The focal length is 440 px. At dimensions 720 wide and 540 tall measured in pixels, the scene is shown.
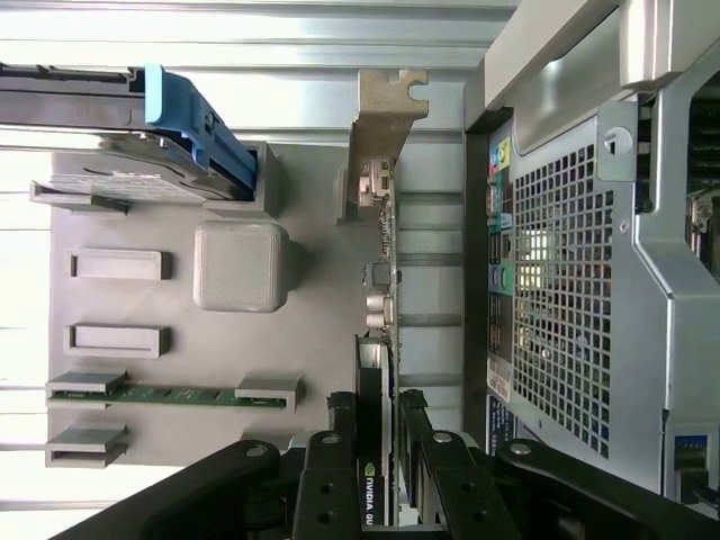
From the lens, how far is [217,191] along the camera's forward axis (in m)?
0.216

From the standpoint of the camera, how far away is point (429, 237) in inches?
11.34

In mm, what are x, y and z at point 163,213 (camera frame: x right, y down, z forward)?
(-121, -39, 273)

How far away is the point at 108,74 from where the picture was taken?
5.01 inches

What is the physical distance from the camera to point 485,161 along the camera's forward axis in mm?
272

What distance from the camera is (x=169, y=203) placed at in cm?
27.2

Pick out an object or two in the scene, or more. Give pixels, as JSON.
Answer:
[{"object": "gpu", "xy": [378, 293]}]

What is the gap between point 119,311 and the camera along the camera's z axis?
273 mm

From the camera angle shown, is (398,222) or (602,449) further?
(398,222)

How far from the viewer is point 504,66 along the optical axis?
206 millimetres

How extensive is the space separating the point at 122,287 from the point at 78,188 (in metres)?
0.076

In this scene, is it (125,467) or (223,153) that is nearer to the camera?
(223,153)

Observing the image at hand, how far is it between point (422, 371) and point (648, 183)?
0.184 metres

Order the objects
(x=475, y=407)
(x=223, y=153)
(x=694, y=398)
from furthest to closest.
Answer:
(x=475, y=407) → (x=223, y=153) → (x=694, y=398)

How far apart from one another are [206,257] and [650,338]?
136mm

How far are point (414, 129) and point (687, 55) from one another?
0.572 ft

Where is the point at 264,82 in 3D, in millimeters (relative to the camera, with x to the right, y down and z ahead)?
(-60, -124, 283)

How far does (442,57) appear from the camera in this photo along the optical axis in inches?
11.17
